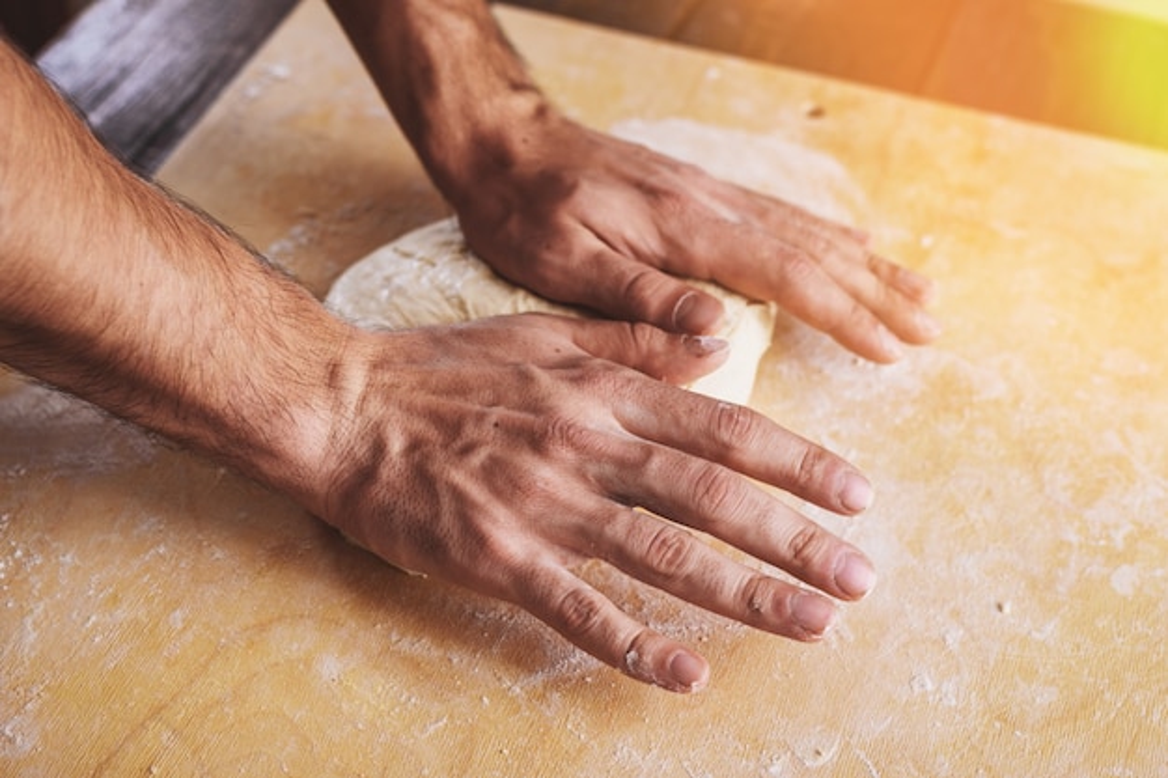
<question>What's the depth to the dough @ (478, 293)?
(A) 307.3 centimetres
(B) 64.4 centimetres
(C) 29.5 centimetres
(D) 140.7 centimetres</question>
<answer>B</answer>
